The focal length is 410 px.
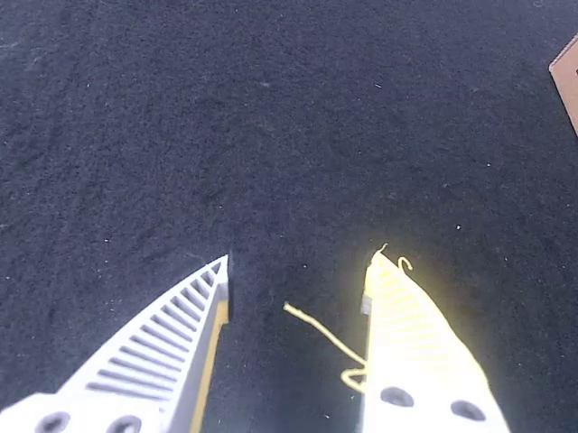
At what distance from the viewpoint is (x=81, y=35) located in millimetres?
244

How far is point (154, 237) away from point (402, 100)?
161 millimetres

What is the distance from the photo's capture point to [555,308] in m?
0.193

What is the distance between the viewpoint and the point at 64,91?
22.3cm

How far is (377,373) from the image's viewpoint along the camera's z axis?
0.083m

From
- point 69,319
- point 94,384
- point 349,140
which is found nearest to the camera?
point 94,384

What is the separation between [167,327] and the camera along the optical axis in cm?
10.0

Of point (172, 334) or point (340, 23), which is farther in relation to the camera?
point (340, 23)

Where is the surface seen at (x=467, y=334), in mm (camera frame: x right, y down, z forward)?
(84, 54, 182)

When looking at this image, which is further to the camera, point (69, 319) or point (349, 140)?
point (349, 140)

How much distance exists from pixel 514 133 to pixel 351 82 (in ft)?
0.322

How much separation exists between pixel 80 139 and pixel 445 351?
0.194m

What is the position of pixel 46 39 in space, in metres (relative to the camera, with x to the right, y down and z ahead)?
(-0.135, -0.100, 0.240)

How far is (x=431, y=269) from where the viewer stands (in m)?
0.194

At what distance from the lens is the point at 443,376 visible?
82 mm

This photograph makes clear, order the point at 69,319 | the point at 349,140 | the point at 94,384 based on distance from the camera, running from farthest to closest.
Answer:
the point at 349,140 > the point at 69,319 > the point at 94,384

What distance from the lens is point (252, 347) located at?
17.1cm

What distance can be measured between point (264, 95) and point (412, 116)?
8.6 centimetres

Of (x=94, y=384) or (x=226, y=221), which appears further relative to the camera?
(x=226, y=221)

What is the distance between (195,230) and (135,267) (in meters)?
0.030

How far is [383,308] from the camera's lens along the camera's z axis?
107mm

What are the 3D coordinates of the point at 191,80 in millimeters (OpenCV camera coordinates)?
(-49, -75, 236)

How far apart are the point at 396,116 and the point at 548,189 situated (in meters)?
0.090
